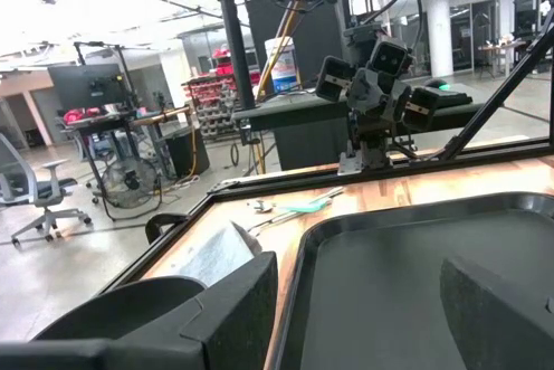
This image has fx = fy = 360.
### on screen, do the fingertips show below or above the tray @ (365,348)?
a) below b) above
b) above

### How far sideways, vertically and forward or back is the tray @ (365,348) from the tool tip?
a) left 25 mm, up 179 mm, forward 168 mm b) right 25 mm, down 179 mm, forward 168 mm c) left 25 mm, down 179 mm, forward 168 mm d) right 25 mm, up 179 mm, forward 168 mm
b) right 25 mm, down 179 mm, forward 168 mm

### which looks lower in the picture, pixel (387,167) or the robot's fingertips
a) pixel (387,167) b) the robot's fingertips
b) the robot's fingertips

